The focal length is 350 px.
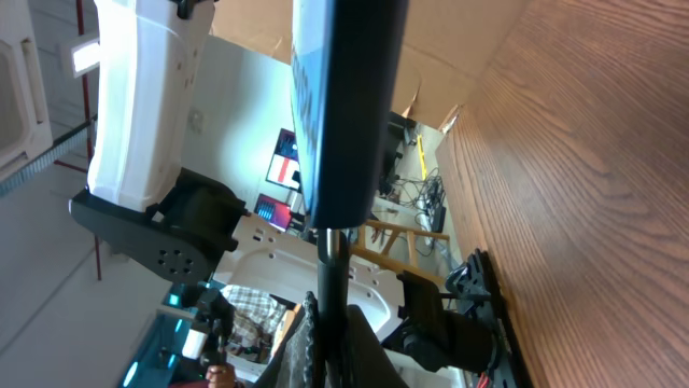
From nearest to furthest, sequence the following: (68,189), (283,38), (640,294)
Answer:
(640,294) < (283,38) < (68,189)

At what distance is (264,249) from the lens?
1.144 ft

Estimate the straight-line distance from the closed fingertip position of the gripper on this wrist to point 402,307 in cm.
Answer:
30.5

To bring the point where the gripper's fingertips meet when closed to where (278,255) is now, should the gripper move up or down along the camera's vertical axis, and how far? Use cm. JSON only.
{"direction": "down", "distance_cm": 2.9}

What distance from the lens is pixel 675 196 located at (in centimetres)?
30.7

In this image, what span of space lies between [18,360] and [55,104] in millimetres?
2795

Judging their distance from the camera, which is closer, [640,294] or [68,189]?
[640,294]

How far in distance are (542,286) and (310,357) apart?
0.43 meters

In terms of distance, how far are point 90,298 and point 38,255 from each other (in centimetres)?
89.5

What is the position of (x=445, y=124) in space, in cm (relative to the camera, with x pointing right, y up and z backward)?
(24.9, 16.3, -83.8)

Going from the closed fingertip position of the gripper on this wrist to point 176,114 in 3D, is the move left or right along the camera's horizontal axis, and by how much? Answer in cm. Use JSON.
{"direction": "left", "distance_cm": 12.8}

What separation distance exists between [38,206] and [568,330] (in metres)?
5.07

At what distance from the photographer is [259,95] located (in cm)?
460.0

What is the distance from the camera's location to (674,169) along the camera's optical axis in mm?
315

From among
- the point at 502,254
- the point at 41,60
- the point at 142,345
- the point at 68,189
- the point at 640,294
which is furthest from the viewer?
the point at 142,345

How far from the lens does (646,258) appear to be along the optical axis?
0.31 m

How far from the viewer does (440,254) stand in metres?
2.75

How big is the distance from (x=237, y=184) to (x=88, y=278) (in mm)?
2307

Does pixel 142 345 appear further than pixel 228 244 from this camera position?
Yes

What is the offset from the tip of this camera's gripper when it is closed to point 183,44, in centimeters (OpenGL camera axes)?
(-10.5, 13.3, -13.6)

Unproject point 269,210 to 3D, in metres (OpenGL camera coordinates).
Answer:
(-1.034, -0.261, -5.057)

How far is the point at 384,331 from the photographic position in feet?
1.23

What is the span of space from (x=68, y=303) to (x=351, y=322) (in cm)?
563.4

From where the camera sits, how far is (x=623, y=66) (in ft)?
1.35

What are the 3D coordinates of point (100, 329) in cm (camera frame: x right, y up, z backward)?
(-313.8, -178.1, -451.1)

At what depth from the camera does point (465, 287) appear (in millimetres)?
529
